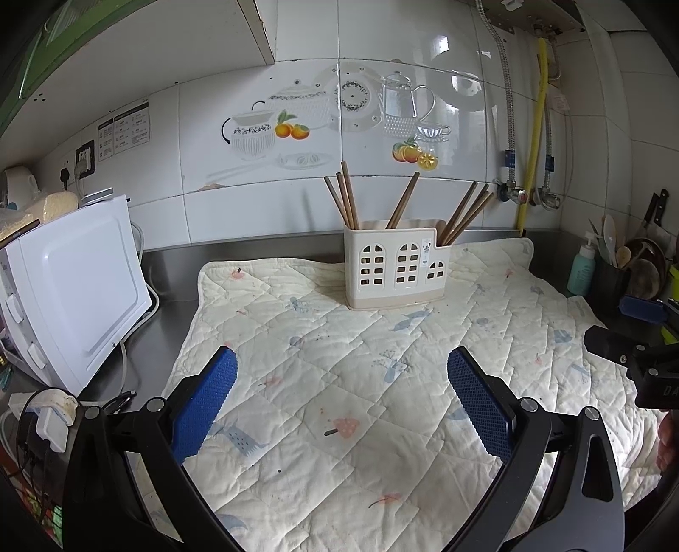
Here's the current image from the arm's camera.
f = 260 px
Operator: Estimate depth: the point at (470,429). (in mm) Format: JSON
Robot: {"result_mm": 218}
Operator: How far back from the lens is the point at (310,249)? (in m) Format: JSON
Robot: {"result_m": 0.509}
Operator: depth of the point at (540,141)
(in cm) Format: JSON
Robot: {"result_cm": 44.0}
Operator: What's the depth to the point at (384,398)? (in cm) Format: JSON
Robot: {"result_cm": 27.3}
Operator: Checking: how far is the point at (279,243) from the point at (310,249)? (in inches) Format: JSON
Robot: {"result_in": 2.4}
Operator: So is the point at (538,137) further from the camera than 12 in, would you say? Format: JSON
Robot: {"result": true}
